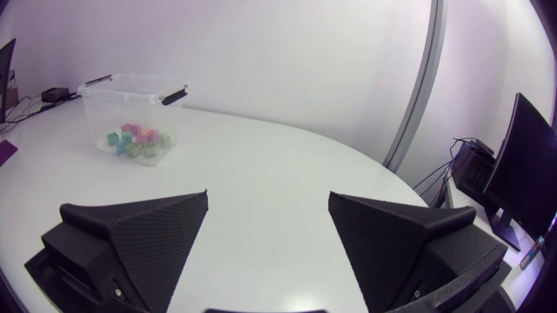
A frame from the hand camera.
| pixel <255, 152> vs pixel <108, 196> depth delta (m) | 0.28 |
| direct distance pixel <297, 117>–pixel <274, 204> (m) | 0.50 |
| camera-to-pixel <297, 117> distance (m) | 0.82 |
| pixel <381, 189> depth (from camera) (m) | 0.52 |
